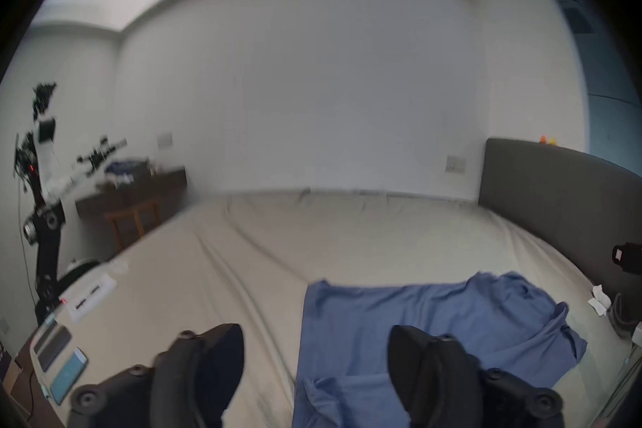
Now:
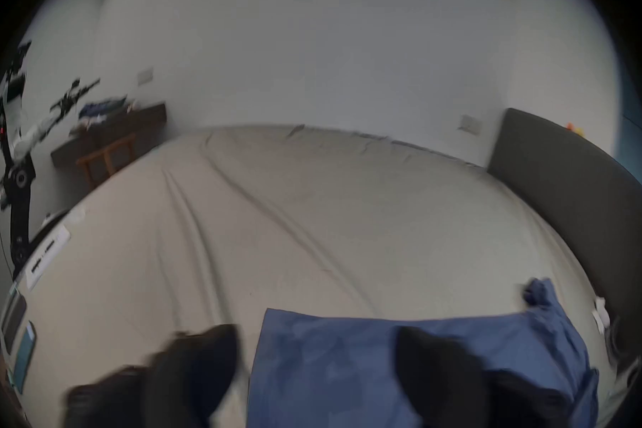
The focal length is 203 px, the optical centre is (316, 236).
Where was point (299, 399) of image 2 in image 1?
[318, 380]
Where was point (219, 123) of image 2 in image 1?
[236, 189]
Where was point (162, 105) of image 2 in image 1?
[183, 170]
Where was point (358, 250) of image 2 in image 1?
[355, 289]
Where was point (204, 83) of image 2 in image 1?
[220, 152]
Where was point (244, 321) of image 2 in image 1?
[280, 336]
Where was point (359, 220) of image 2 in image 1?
[356, 268]
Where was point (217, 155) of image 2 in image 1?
[241, 221]
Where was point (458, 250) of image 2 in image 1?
[436, 280]
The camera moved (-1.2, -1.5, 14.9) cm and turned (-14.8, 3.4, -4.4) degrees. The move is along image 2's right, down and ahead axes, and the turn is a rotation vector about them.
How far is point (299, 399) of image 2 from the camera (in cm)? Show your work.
Match in image 1: (318, 380)
Lens distortion: too large to triangulate
Estimated depth ≈ 15.5 cm
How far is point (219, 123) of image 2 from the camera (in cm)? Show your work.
Match in image 1: (236, 189)
Lens distortion: too large to triangulate
Estimated depth ≈ 105.4 cm
